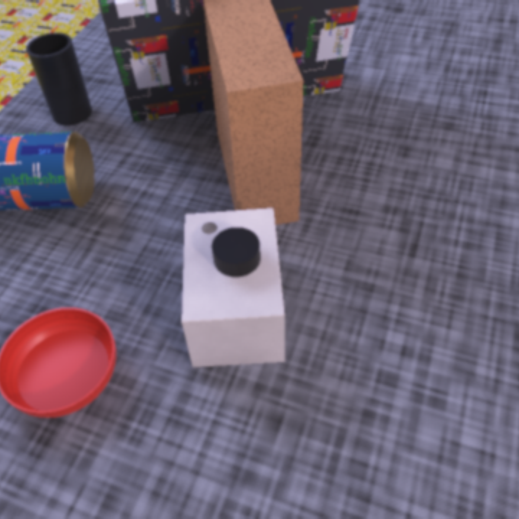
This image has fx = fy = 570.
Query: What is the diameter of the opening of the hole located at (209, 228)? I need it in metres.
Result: 0.009 metres
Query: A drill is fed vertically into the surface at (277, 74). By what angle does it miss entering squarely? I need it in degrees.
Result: 0 degrees
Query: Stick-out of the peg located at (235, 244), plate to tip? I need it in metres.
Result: 0.012 metres
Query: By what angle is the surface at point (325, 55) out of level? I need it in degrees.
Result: 74 degrees
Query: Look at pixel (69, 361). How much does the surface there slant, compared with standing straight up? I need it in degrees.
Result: 90 degrees
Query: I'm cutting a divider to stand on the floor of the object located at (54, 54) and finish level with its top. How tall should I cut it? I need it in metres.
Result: 0.060 metres
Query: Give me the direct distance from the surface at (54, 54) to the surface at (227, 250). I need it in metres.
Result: 0.239 metres
